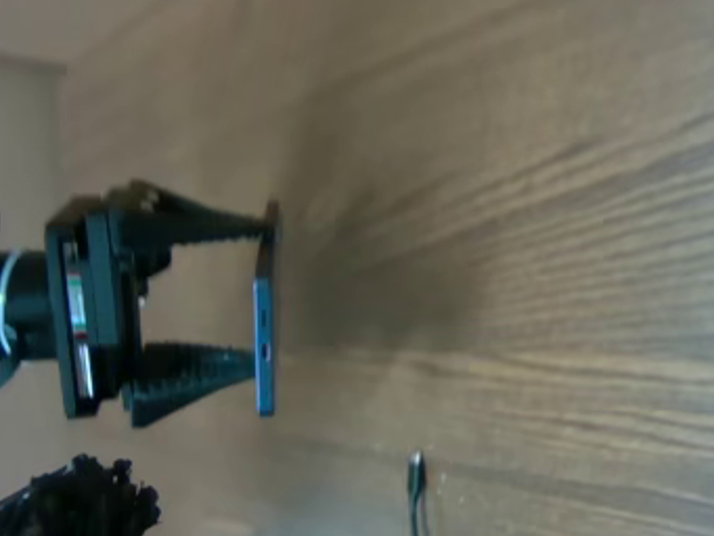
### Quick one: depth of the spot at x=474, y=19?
423 mm

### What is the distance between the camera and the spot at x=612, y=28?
347 mm

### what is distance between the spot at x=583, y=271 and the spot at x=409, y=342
153 mm

